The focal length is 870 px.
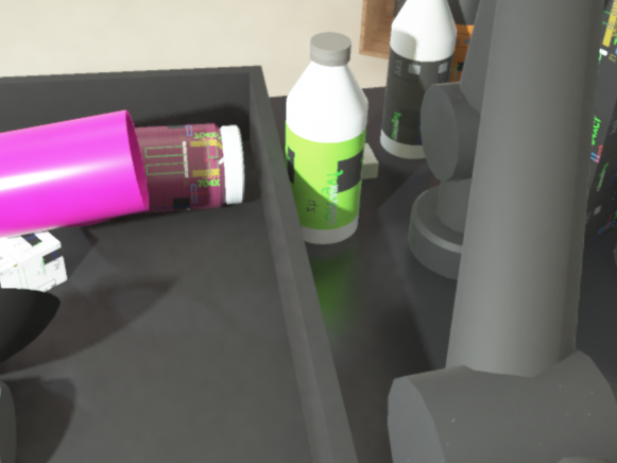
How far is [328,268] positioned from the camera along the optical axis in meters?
0.693

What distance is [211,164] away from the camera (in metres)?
0.696

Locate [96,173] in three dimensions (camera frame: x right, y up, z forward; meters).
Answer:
(-0.142, 0.039, 0.587)

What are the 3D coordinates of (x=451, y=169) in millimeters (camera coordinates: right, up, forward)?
(102, 44, 623)

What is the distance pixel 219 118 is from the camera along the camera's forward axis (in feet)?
2.646

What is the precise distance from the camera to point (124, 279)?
67.0 centimetres

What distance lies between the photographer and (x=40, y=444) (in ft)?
1.804

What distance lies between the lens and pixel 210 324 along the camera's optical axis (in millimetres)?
636

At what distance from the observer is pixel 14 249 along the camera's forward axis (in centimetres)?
63.5

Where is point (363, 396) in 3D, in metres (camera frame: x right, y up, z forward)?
(0.037, -0.112, 0.592)

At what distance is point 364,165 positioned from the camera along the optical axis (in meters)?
0.778

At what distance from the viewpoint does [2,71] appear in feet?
7.585

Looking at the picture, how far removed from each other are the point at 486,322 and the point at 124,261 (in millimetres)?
385
